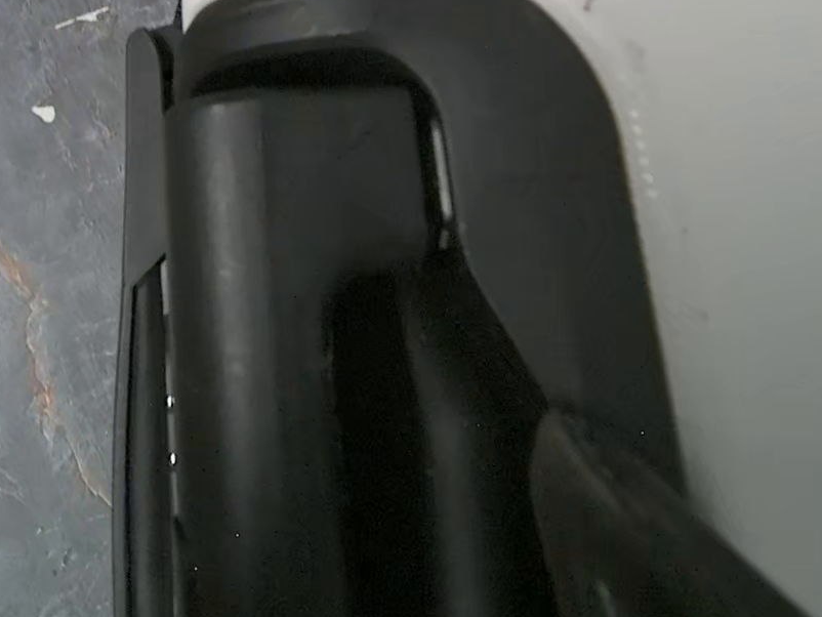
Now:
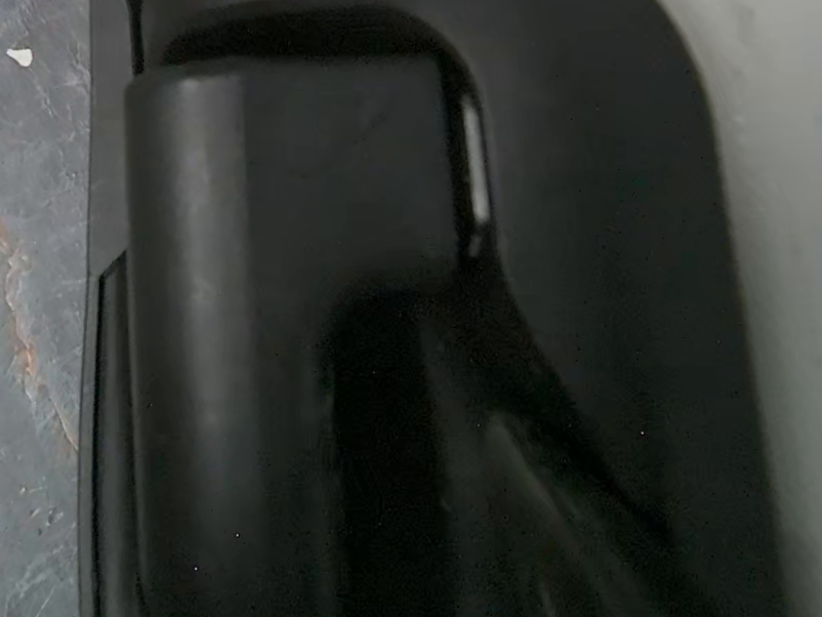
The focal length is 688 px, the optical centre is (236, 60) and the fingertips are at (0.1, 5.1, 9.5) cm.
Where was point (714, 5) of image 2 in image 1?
[615, 45]
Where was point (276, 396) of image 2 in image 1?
[288, 350]
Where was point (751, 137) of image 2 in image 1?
[646, 143]
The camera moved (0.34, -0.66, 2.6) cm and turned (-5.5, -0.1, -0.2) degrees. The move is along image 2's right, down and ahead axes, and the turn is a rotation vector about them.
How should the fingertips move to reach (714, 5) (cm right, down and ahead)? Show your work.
Same point in image 1: (615, 45)
Lens distortion: small
With the camera's turn undone = (615, 45) rotated by (5.5, 0.1, 0.2) degrees = (619, -20)
Parallax in x = 619 - 714 = -95 px
Pixels from centre = 619 - 236 = 383 px
Depth = (focal length · move right - pixels from centre · move ahead) / parallax = (688 · 0.34 - 383 · 2.6) / (-95) = (233.92 - 995.8) / (-95) = -761.88 / (-95) = 8.0 cm
Right of the camera = (x - centre x) · depth / focal length = (714 - 236) · 8.0 / 688 = 5.6 cm
Down from the camera = (y - centre y) · depth / focal length = (5 - 60) · 8.0 / 688 = -0.6 cm
Offset = (right, down, depth) - fingertips = (5.6, -0.6, 8.0) - (0.1, 5.1, 9.5) = (5.5, -5.7, -1.5) cm
Between the fingers? no
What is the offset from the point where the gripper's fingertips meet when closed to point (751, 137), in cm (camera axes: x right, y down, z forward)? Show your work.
Same point in image 1: (646, 143)
Lens distortion: small
With the camera's turn undone = (646, 143) rotated by (5.5, 0.1, 0.2) degrees = (645, 78)
Parallax in x = 645 - 751 = -106 px
Pixels from centre = 645 - 236 = 409 px
Depth = (focal length · move right - pixels from centre · move ahead) / parallax = (688 · 0.34 - 409 · 2.6) / (-106) = (233.92 - 1063.4) / (-106) = -829.48 / (-106) = 7.8 cm
Right of the camera = (x - centre x) · depth / focal length = (751 - 236) · 7.8 / 688 = 5.8 cm
Down from the camera = (y - centre y) · depth / focal length = (137 - 60) · 7.8 / 688 = 0.9 cm
Offset = (right, down, depth) - fingertips = (5.8, 0.9, 7.8) - (0.1, 5.1, 9.5) = (5.7, -4.2, -1.7) cm
Between the fingers? no
